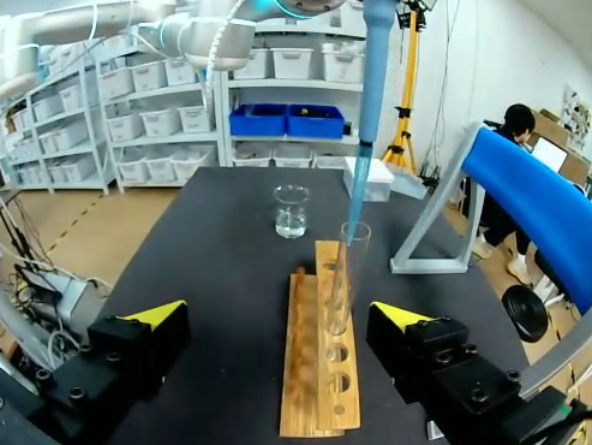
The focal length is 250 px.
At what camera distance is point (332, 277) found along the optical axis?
0.292 meters

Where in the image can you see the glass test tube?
(346, 278)

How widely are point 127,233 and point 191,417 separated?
1.835 meters

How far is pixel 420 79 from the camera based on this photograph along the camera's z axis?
1.943m

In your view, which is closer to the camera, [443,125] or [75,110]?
[75,110]

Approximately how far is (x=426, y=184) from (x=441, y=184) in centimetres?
242.5

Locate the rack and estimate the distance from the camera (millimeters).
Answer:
(322, 374), 193 millimeters

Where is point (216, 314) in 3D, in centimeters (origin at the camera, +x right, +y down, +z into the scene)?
(-11.2, 13.2, 33.4)

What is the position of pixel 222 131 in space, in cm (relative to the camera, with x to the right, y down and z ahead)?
(-56.1, -70.2, 181.5)

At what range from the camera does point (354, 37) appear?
1516 millimetres

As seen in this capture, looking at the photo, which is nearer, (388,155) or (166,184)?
(388,155)

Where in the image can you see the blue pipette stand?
(539, 212)

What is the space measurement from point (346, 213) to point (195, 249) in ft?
1.083

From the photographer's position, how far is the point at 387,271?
417 millimetres

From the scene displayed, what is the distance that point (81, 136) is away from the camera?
6.474ft

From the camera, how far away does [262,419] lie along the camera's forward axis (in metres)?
0.217

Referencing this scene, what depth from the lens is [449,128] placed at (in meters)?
2.191

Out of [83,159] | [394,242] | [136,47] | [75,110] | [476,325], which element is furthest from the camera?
[83,159]

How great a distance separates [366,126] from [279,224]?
1.197 feet

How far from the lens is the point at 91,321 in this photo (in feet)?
2.634
